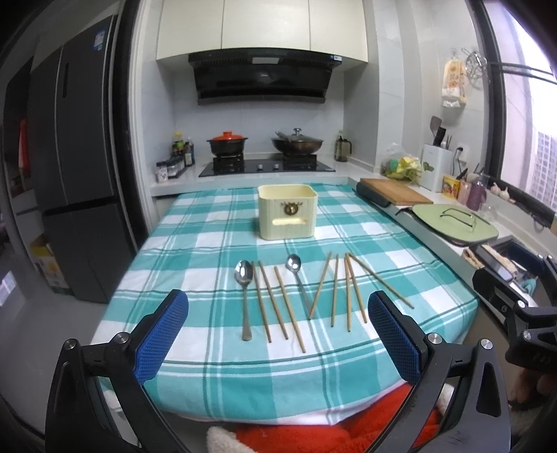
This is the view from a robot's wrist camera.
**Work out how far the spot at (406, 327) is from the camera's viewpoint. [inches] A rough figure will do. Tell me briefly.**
The camera is separated from the spot at (406, 327) by 3 in.

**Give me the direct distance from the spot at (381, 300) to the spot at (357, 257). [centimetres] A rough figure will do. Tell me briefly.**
The Euclidean distance from the spot at (381, 300) to the spot at (357, 257) measures 47 cm.

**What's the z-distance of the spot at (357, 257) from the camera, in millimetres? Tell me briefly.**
From the viewpoint of this photo, the spot at (357, 257) is 531 mm away.

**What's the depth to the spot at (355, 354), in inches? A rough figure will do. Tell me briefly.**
The spot at (355, 354) has a depth from the camera of 11 in.

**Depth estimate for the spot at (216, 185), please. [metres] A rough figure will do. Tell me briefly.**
Relative to the camera, the spot at (216, 185) sits at a depth of 1.00 m.

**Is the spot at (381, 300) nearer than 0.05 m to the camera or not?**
No.

